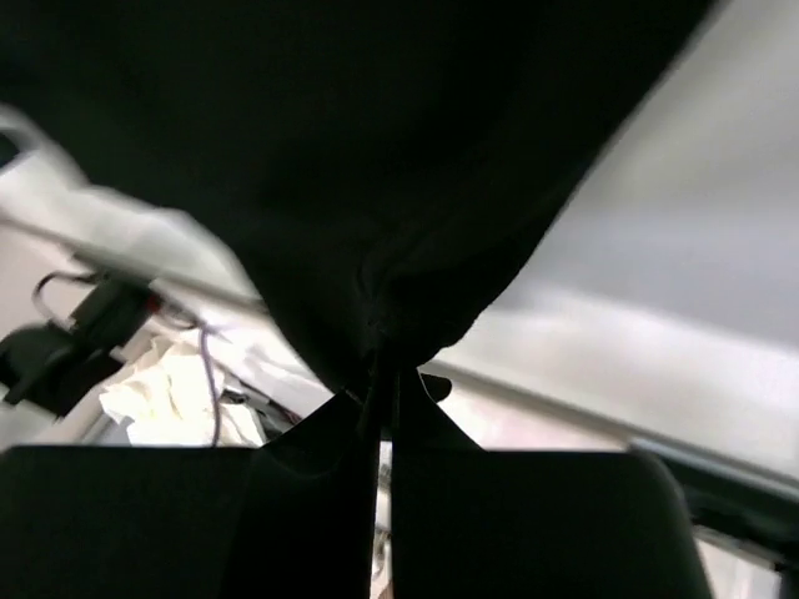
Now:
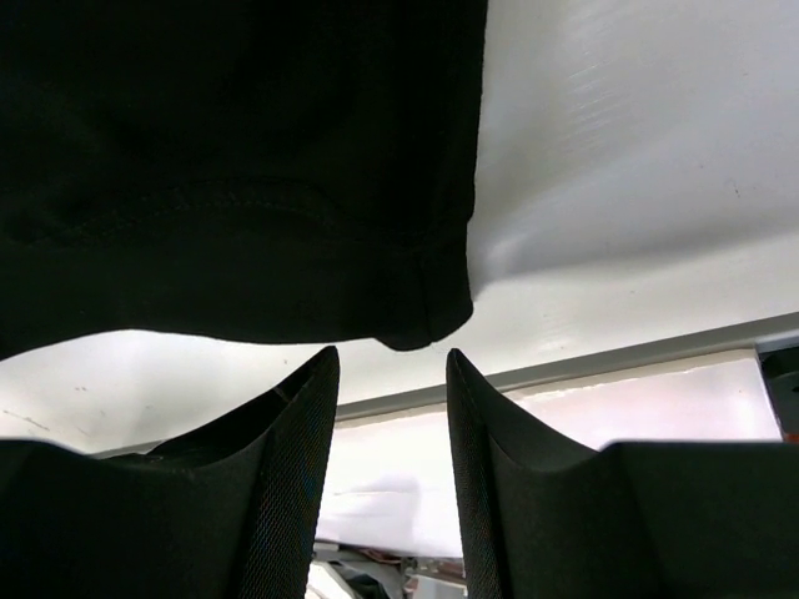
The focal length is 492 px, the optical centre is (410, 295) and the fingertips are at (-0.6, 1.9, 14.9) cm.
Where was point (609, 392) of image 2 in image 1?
[519, 417]
